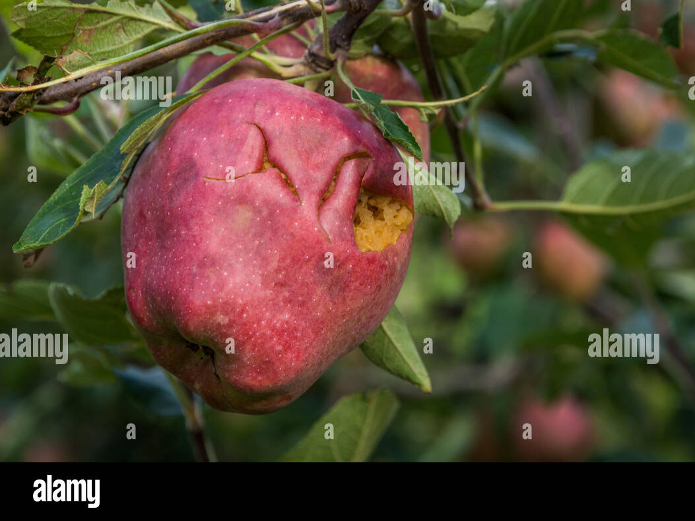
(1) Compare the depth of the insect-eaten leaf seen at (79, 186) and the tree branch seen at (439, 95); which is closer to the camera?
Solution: The insect-eaten leaf is the nearer one.
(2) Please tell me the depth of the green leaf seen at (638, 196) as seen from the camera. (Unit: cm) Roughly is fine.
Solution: 39 cm, roughly.
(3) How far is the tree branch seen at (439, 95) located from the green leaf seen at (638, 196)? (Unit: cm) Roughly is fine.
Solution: Looks like 11 cm.
